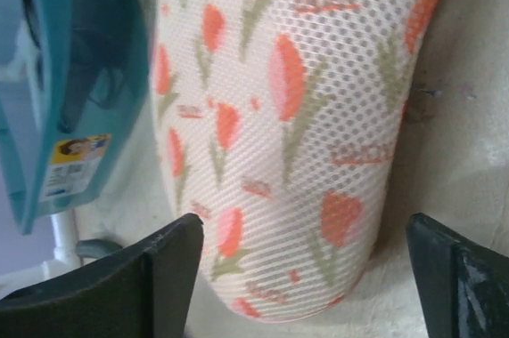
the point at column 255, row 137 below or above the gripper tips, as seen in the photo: above
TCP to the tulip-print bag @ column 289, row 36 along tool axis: 4 centimeters
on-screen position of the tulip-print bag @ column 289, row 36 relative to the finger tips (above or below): above
